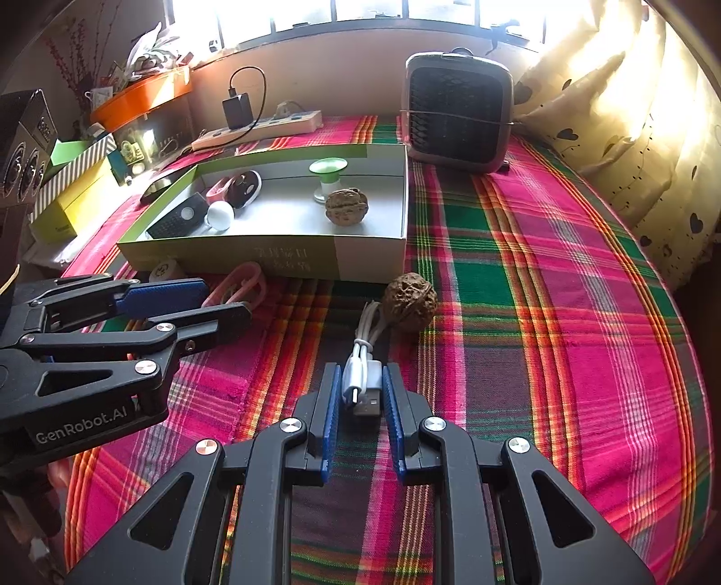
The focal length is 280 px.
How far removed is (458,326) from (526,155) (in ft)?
1.18

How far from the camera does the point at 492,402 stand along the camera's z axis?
0.12 m

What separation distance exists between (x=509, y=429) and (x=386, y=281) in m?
0.10

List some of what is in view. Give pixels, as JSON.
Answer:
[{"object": "cable", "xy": [360, 374]}]

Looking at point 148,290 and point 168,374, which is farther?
point 148,290

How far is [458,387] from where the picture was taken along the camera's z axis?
122mm

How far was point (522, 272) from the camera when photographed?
0.17 meters

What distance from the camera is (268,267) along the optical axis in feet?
0.54

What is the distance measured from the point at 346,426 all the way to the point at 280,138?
1.402 feet

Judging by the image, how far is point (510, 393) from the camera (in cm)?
11.6

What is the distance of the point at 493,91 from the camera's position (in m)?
0.18

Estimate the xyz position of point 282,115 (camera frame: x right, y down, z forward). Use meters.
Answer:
(-0.133, -0.328, 0.394)

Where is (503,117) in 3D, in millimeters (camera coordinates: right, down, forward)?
(140, -178, 196)

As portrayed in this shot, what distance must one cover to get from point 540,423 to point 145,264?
0.961 feet

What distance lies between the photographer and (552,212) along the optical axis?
21.5cm

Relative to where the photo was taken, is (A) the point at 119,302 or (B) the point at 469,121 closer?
(A) the point at 119,302

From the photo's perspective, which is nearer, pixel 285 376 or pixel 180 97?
pixel 285 376

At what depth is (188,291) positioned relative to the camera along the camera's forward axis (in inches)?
5.39
